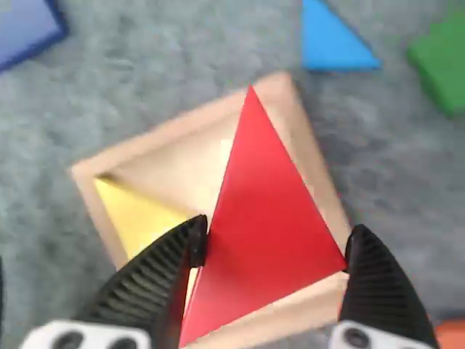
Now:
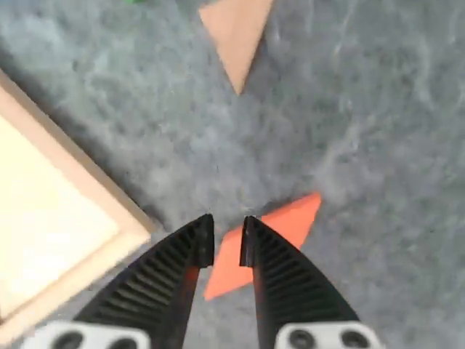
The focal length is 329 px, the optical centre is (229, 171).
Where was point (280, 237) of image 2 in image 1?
on the gripper
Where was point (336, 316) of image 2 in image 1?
on the gripper
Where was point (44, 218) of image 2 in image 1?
hidden
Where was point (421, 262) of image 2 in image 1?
out of view
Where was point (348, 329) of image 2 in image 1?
on the gripper
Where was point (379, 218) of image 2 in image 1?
out of view
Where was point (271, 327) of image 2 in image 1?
on the gripper
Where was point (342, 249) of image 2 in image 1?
out of view
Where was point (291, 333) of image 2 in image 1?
on the gripper
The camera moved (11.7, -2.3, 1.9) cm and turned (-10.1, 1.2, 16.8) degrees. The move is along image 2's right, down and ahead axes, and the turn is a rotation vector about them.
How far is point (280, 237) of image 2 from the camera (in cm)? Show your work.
In image 1: it moves with the camera, so can't triangulate
Depth by eye ≈ 11.7 cm
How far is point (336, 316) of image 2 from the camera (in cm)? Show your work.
In image 1: it moves with the camera, so can't triangulate
Depth by eye ≈ 8.1 cm
